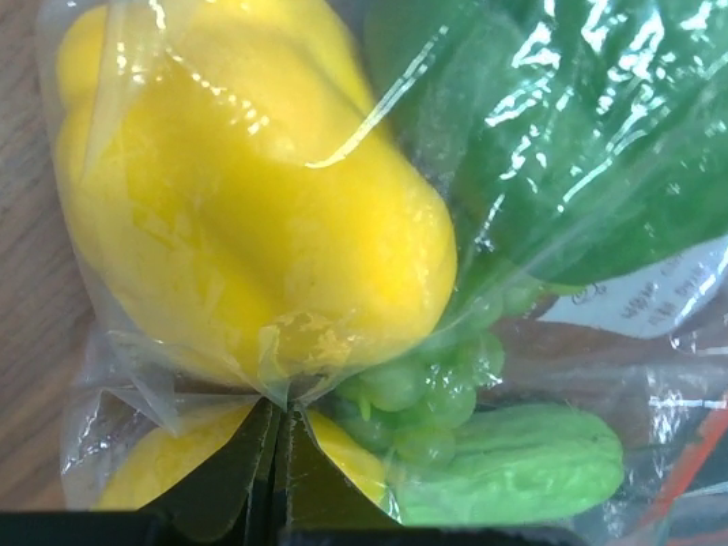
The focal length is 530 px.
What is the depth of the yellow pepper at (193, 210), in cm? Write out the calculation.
True span ~ 7.3 cm
Endpoints: (92, 268), (372, 109)
Span in the image = sqrt((372 - 92)**2 + (268 - 109)**2) = 322 px
Distance from the camera = focal length * true span / span in the image = 530 * 7.3 / 322 = 12.0 cm
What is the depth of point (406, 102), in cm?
12.6
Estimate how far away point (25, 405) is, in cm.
17.3
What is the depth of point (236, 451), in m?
0.103
